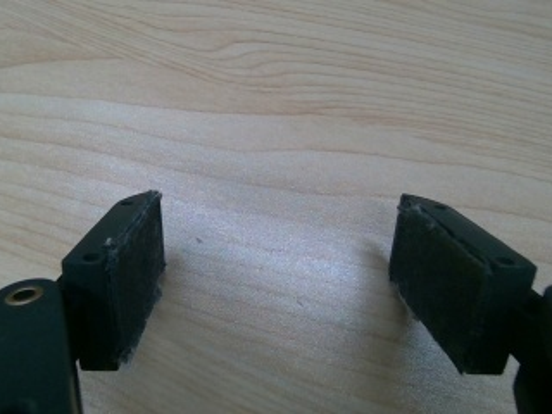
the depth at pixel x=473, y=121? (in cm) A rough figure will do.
14 cm

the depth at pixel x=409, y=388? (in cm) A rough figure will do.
10 cm

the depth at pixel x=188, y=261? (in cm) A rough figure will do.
11 cm

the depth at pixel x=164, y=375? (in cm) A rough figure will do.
9 cm

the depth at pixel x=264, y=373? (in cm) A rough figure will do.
9 cm

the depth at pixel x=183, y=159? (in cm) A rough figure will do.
12 cm

